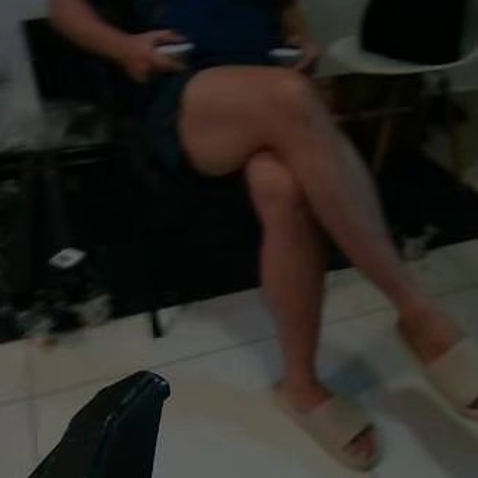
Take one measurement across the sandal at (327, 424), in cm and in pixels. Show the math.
Physical size ≈ 9.7 cm
Opposite edges: (313, 440), (349, 401)
Size in the image = √((349 − 313)² + (440 − 401)²) = 53 px
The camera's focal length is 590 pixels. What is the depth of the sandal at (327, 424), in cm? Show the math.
Distance = focal length × physical size ÷ size in the image = 590 × 9.7 ÷ 53 = 108.0 cm
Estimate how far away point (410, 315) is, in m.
0.931
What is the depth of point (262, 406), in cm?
114.2
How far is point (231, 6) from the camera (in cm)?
108.8
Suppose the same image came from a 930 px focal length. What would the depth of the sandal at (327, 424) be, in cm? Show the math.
Distance = focal length × physical size ÷ size in the image = 930 × 9.7 ÷ 53 = 170.2 cm
